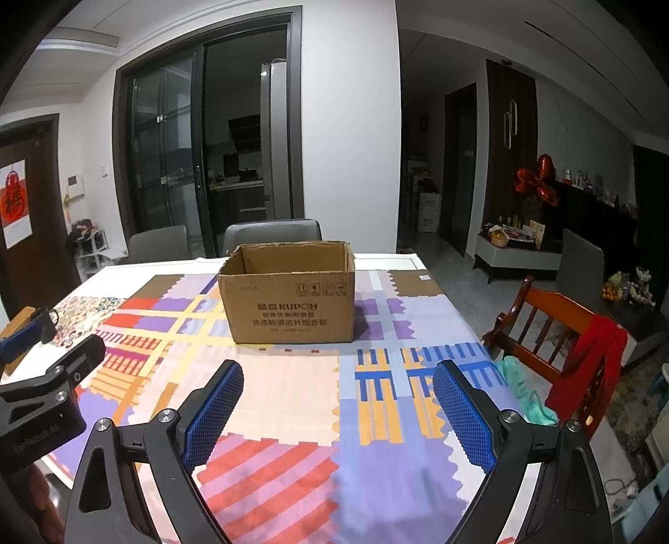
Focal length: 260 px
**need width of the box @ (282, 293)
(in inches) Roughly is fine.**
9 inches

